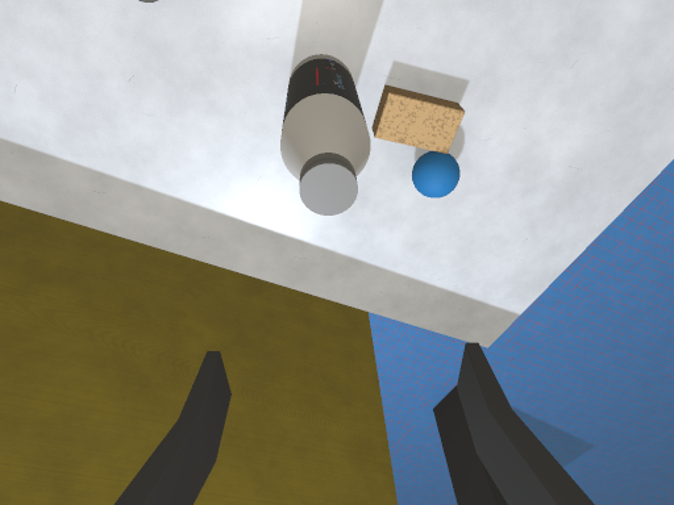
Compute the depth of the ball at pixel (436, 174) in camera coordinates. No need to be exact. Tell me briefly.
The camera is 14 inches from the ball at pixel (436, 174).
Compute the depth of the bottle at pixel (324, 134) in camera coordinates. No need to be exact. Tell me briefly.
The camera is 9 inches from the bottle at pixel (324, 134).
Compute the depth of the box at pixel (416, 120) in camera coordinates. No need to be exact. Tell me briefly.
The camera is 14 inches from the box at pixel (416, 120).
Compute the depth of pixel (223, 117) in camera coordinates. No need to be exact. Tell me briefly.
The camera is 14 inches from pixel (223, 117).
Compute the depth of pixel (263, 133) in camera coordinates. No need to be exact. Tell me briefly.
The camera is 15 inches from pixel (263, 133).
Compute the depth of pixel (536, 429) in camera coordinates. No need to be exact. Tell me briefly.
The camera is 88 inches from pixel (536, 429).
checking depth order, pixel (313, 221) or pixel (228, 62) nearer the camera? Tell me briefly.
Pixel (228, 62).
